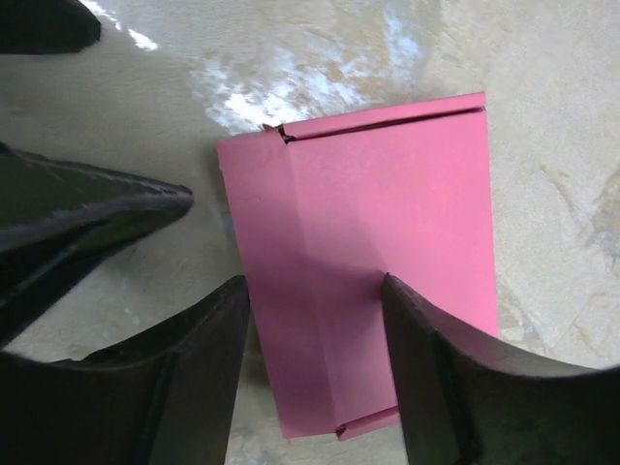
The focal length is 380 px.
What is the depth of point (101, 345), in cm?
15.0
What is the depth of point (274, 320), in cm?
14.5
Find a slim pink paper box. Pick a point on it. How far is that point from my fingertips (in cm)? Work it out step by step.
Where the fingertips would meet: pixel (314, 284), depth ≈ 14.9 cm
Slim pink paper box: pixel (343, 201), depth ≈ 13.8 cm
Ahead = object depth − fingertip depth = 13.8 − 14.9 = -1.1 cm
Right of the fingertips ≈ 1.1 cm
Down from the fingertips ≈ -3.1 cm
Straight-line distance = √(ahead² + right² + down²) = √((-1.1)² + 1.1² + (-3.1)²) = 3.5 cm
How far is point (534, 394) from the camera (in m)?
0.05
